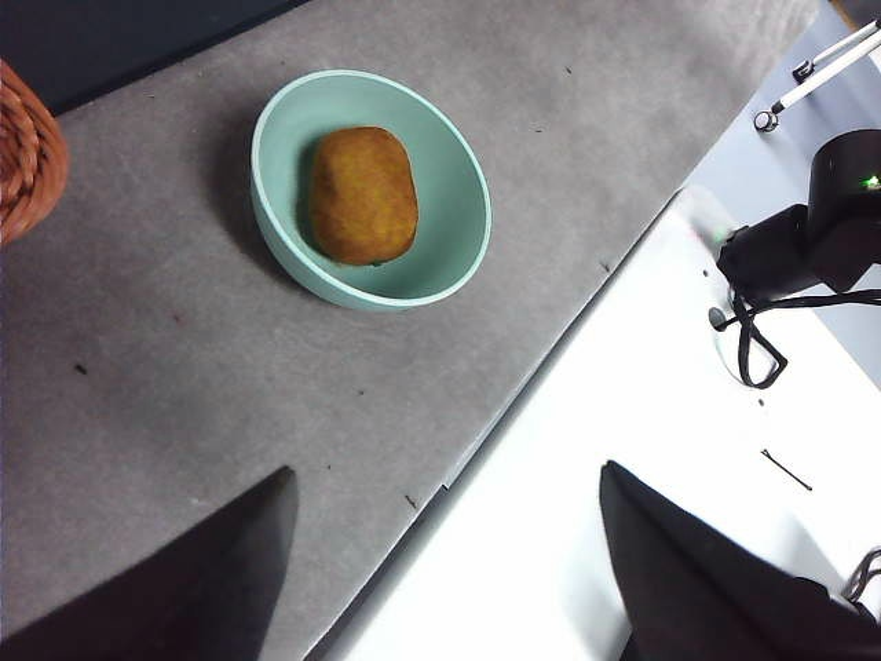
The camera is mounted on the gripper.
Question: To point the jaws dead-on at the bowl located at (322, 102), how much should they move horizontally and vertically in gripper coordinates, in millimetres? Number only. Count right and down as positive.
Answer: [-65, -69]

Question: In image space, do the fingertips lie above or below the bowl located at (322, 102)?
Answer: below

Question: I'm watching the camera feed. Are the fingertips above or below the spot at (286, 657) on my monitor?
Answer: above

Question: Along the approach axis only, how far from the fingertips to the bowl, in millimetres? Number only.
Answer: 225

